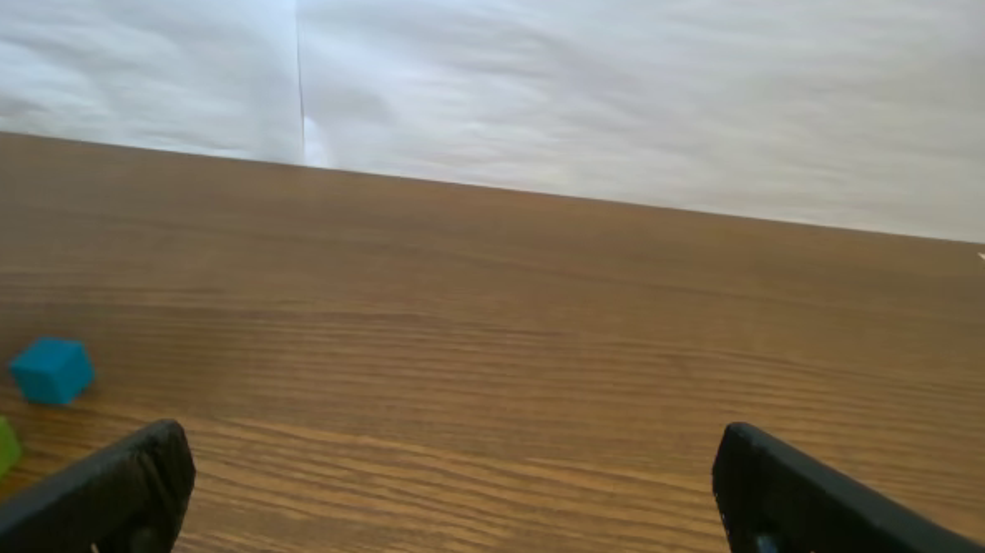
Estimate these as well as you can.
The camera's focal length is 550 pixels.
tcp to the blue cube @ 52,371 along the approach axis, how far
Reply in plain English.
168 mm.
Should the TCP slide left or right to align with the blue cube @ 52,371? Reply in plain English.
Should be left.
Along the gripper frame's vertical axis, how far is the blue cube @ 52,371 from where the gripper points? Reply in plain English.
Move 115 mm down.
